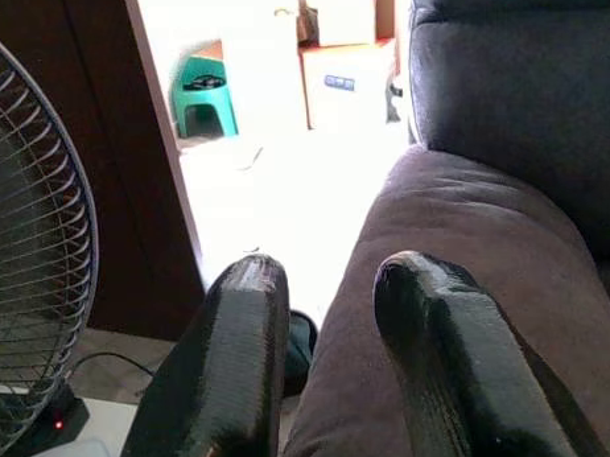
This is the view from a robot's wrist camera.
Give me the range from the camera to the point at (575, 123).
~0.699 metres
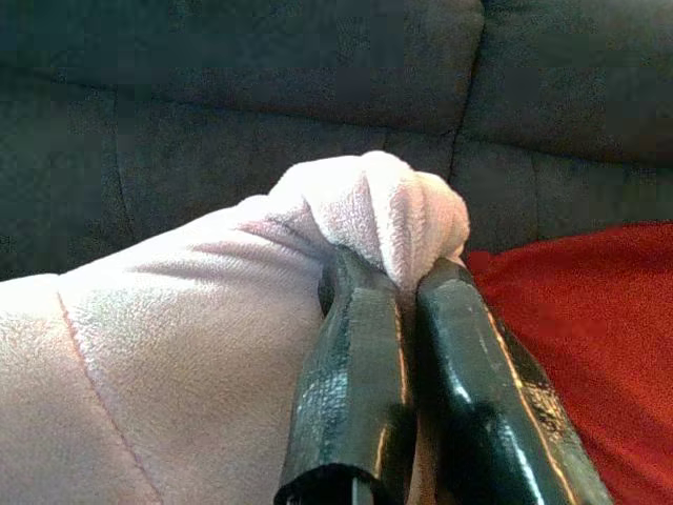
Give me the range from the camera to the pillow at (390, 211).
~0.084 metres
